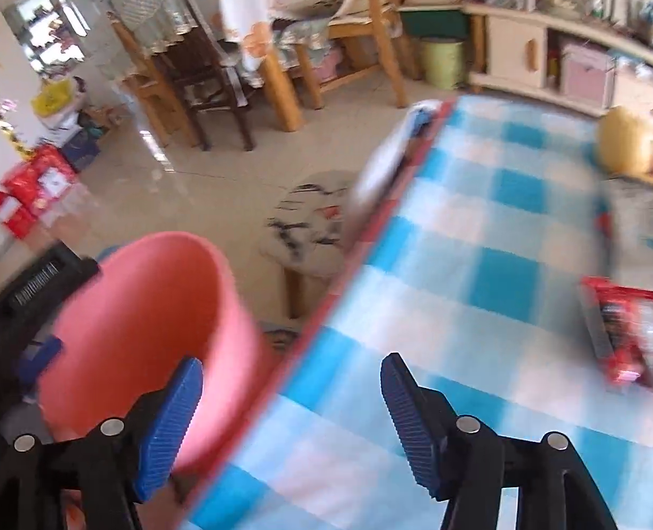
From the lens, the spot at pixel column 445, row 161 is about 0.320 m away.
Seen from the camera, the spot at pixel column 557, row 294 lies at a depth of 0.206 m.
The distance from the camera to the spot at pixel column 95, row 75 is 2.274 m.
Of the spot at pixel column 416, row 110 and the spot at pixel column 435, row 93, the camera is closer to the spot at pixel column 416, row 110.
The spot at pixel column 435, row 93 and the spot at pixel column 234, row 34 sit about 0.929 m from each other.
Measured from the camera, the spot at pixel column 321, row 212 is 0.605 m away.
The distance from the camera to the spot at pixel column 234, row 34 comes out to 0.935 m.
